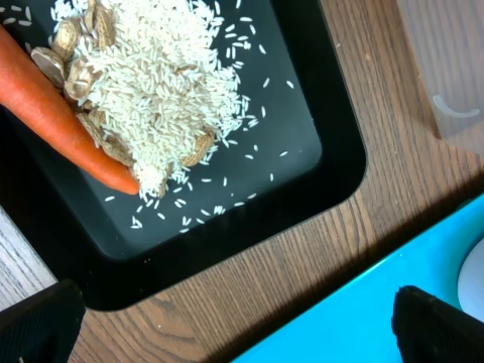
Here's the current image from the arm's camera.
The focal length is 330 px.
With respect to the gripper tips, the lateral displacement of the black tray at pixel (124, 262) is 8 cm to the left.
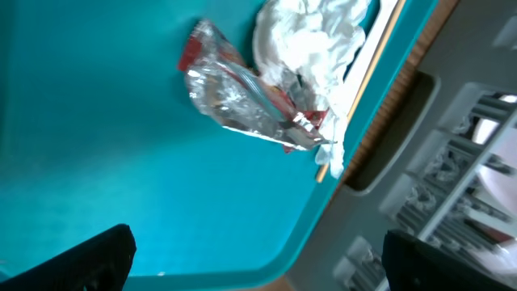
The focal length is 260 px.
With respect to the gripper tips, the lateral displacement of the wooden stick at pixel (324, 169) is 7 cm to the right.
